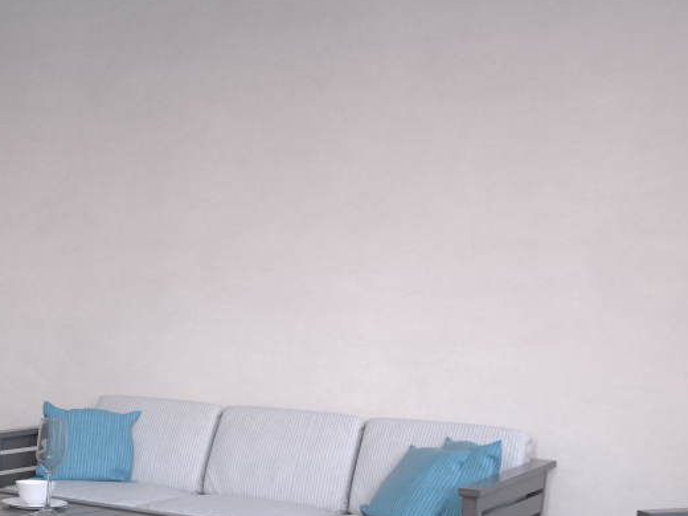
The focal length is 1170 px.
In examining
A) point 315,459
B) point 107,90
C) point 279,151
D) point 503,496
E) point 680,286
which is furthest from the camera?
point 107,90

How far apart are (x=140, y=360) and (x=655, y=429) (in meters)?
2.33

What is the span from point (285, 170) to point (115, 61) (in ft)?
3.71

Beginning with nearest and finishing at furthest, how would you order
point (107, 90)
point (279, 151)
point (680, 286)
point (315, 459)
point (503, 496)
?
point (503, 496)
point (680, 286)
point (315, 459)
point (279, 151)
point (107, 90)

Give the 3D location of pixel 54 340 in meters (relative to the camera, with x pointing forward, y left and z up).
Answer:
(5.63, 1.41, -0.40)

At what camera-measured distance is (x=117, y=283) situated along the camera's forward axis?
216 inches

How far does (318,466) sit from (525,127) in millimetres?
1556

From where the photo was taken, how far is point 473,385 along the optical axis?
464 centimetres

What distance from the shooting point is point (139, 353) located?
212 inches

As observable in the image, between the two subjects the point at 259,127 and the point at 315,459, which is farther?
the point at 259,127

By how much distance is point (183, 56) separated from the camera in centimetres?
545

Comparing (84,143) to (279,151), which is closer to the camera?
(279,151)

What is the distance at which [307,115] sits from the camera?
5112mm

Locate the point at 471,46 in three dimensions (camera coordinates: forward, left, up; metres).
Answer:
(4.80, -0.51, 0.85)

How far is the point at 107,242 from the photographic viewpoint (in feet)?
18.2

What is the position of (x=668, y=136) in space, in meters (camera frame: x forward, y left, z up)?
(4.41, -1.19, 0.44)

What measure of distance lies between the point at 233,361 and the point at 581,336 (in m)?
1.55

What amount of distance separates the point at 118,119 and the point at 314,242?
1.26 m

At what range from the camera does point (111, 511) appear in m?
3.60

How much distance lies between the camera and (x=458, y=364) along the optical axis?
4682 millimetres

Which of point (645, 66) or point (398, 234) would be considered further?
point (398, 234)

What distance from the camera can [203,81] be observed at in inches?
212

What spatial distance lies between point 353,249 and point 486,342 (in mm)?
700
